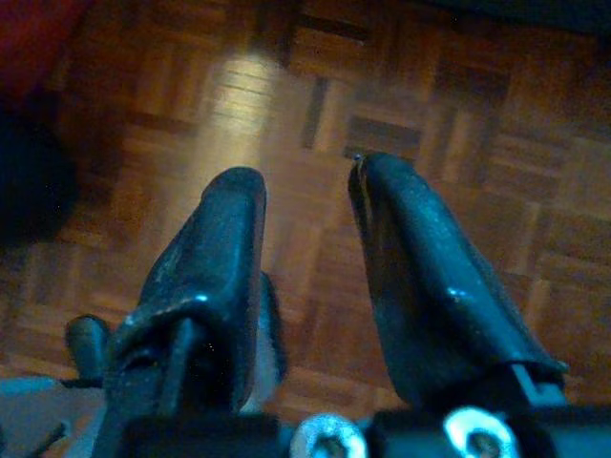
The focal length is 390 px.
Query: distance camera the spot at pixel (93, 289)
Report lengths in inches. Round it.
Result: 27 in
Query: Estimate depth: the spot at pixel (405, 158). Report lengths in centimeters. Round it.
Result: 68 cm
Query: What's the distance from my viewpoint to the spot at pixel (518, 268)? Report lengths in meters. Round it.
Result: 0.68 m
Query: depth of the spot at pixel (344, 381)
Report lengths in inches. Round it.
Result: 27 in
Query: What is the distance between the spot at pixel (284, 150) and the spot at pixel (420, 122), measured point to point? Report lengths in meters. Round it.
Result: 0.25 m
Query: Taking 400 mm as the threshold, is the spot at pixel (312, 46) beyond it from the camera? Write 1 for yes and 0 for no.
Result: 1
